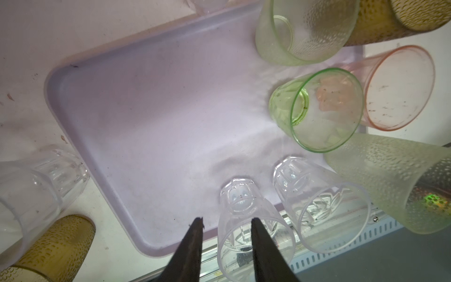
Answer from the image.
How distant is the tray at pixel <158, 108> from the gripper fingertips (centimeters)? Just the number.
15.9
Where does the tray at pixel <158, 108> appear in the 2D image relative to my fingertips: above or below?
above
